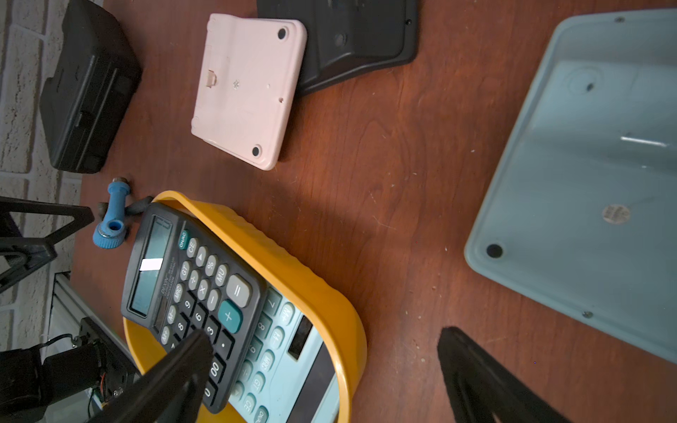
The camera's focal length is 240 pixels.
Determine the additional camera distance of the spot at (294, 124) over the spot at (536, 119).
10.1 cm.
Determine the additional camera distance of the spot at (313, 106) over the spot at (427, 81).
4.8 cm.
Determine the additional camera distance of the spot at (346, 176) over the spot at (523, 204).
6.6 cm.
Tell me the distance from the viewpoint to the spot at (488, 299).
14.8 cm.
